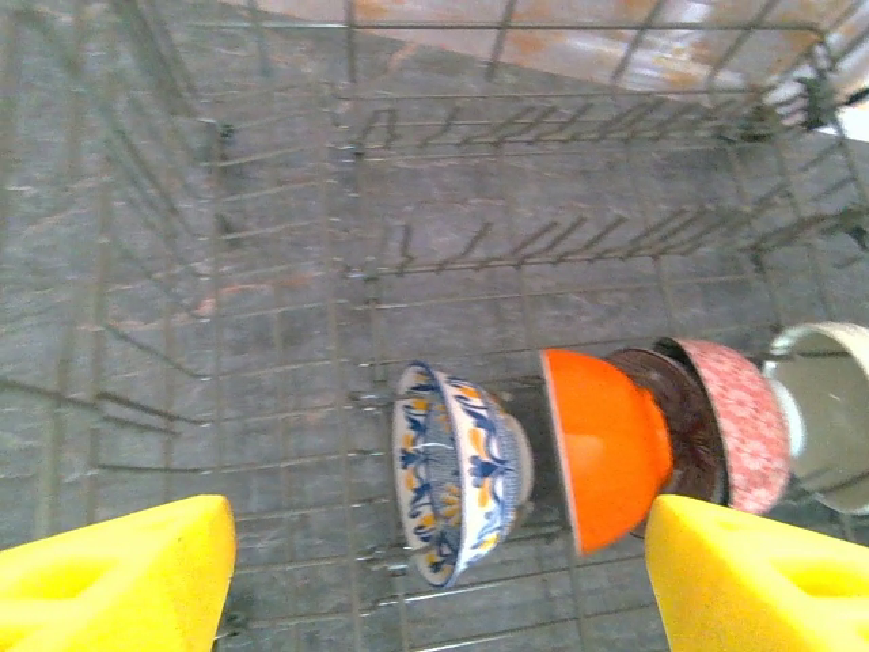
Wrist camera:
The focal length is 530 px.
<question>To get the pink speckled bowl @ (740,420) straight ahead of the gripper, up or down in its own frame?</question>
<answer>down</answer>
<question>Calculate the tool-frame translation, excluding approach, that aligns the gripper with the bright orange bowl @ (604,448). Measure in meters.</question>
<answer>right by 0.081 m / down by 0.098 m</answer>
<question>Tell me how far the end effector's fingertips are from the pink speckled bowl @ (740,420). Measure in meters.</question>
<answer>0.228 m</answer>
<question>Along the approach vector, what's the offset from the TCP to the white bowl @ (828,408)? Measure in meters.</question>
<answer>0.220 m</answer>
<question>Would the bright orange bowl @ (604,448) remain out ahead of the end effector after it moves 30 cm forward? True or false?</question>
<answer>false</answer>
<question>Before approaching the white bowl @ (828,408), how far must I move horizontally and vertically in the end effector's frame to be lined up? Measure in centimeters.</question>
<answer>right by 25.7 cm / down by 13.1 cm</answer>
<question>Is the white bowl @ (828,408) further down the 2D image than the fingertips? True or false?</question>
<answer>false</answer>
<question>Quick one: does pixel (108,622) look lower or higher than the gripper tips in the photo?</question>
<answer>lower</answer>
